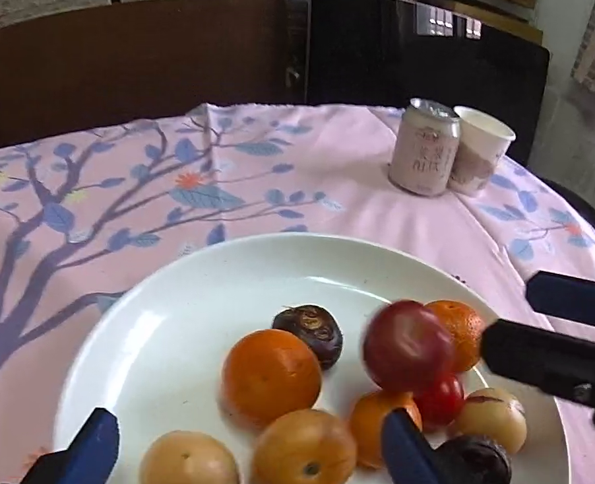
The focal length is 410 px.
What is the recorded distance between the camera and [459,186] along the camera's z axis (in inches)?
16.90

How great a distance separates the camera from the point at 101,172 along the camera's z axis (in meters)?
0.377

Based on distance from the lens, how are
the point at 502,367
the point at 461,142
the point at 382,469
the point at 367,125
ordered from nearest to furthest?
the point at 502,367
the point at 382,469
the point at 461,142
the point at 367,125

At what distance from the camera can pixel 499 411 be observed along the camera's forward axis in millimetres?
170

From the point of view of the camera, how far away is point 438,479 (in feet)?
0.251

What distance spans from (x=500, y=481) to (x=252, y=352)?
130mm

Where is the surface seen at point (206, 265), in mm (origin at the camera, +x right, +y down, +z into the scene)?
(-53, 14, 235)

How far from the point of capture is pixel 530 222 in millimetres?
398

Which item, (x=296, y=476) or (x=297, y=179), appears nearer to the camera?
(x=296, y=476)

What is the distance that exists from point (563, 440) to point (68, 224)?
38.5 cm

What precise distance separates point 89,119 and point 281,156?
0.745 metres

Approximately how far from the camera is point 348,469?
147mm

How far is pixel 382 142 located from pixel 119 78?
0.744 m

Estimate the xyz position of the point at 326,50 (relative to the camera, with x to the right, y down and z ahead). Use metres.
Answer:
(0.086, -0.508, 0.991)

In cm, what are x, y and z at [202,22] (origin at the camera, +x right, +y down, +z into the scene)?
(-22.1, -57.6, 92.3)

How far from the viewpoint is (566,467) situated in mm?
150

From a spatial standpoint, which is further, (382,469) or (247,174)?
(247,174)

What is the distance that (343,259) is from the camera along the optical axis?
0.868ft

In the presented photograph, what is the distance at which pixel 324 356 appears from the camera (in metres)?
0.204

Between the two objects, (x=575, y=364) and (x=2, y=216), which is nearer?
(x=575, y=364)

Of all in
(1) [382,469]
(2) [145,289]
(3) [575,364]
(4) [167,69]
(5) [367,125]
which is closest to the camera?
(3) [575,364]

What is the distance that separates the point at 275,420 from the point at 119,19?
3.356ft

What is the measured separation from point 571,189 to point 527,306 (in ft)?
4.632
